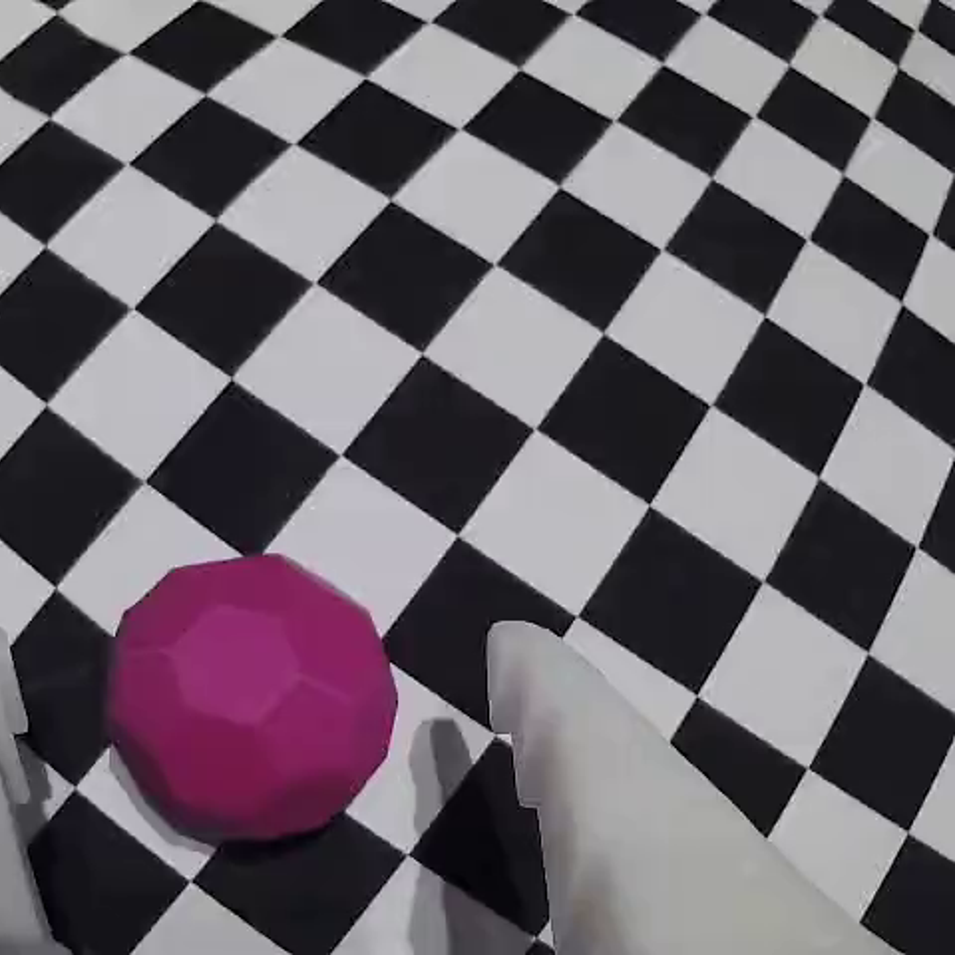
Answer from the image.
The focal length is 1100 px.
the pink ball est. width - 3 centimeters.
